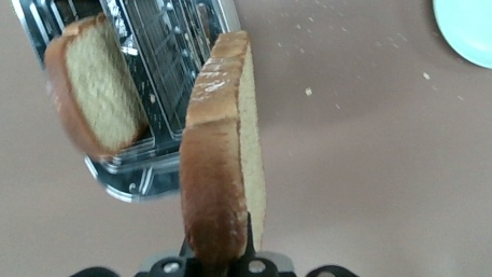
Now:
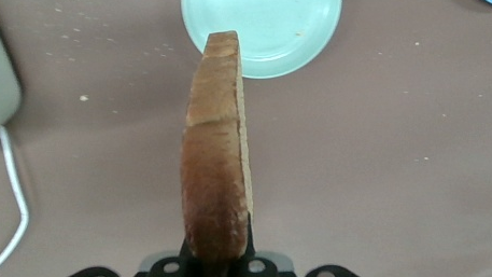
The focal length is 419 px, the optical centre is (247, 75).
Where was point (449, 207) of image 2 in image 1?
out of view
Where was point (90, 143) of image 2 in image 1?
[308, 140]
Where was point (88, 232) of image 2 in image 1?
[292, 234]
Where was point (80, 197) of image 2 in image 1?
[288, 197]
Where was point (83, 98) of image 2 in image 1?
[307, 92]
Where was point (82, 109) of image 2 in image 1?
[305, 103]
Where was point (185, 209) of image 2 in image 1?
on the gripper
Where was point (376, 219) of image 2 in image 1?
out of view
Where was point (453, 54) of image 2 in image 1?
out of view
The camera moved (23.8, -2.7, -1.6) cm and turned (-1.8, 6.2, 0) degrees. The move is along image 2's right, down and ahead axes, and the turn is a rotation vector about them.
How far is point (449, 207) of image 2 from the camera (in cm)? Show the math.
Same point in image 1: out of view, so can't triangulate
Depth by eye ≈ 69.0 cm
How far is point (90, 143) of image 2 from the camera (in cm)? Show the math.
Same point in image 1: (308, 140)
Lens distortion: small
Without the rotation = (308, 140) rotated by (1.8, -6.2, 0) degrees = (262, 126)
Parallax in x = 262 - 90 = 172 px
Pixels from centre = 262 - 247 = 15 px
Depth = (focal length × move right - pixels from centre × move ahead) / parallax = (419 × 23.8 - 15 × (-1.6)) / 172 = (9972.2 - (-24)) / 172 = 9996.2 / 172 = 58.1 cm
